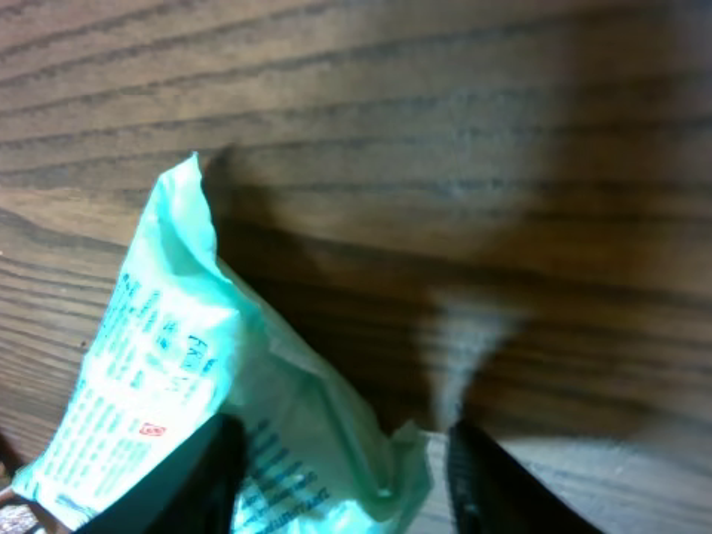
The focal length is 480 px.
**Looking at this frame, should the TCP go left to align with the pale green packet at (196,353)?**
yes

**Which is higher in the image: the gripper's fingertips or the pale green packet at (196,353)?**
In the image, the pale green packet at (196,353) appears higher than the gripper's fingertips.

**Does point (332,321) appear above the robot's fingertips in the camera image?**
Yes.

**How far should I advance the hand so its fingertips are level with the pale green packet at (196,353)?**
Still 0.005 m.

